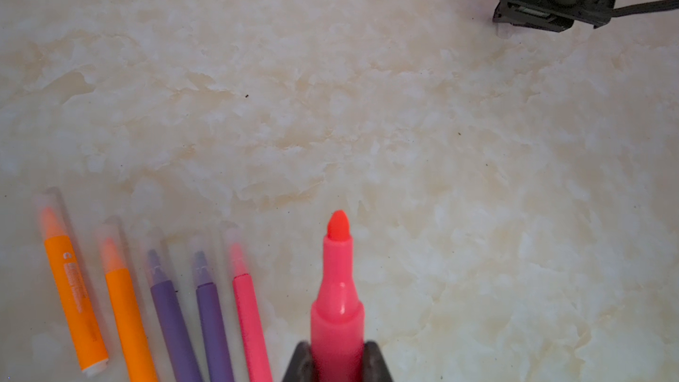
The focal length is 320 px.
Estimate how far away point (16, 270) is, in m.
0.23
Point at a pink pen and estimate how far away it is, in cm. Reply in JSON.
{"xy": [244, 294], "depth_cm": 23.9}
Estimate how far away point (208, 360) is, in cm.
22.2
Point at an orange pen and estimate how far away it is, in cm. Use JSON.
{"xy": [59, 249], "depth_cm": 23.2}
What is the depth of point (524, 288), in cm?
27.9
